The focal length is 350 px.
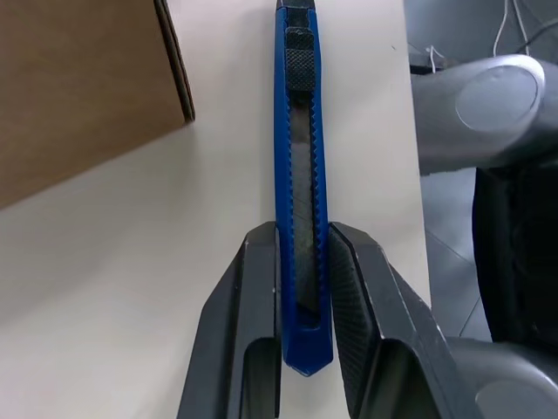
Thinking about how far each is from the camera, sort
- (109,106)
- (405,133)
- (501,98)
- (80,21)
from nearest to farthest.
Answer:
(80,21), (109,106), (405,133), (501,98)

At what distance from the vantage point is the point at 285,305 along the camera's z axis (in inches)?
3.54

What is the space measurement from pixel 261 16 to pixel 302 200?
84 millimetres

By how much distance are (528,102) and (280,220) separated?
0.27 meters

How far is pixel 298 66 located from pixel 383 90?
0.140ft

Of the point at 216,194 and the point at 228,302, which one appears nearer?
the point at 228,302

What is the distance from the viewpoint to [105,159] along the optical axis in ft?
0.38

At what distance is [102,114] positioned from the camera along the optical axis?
90 millimetres

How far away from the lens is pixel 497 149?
0.937ft

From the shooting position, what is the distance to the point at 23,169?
0.10 metres

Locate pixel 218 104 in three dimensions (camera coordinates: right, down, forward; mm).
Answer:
(-22, -39, 125)

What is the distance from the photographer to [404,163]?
0.13 metres

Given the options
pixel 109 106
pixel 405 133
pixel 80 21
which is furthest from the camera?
pixel 405 133

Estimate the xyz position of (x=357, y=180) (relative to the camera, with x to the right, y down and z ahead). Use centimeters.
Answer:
(2.8, -1.1, 12.4)

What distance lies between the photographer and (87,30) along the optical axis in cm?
6.6

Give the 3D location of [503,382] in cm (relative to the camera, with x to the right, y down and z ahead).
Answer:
(18.5, 14.1, 27.8)

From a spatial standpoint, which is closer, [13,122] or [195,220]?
[13,122]

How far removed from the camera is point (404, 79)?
137 millimetres

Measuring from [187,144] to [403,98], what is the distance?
85 millimetres

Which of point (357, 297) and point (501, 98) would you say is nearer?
point (357, 297)

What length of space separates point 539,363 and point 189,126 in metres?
0.34

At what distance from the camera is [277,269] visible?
72 mm
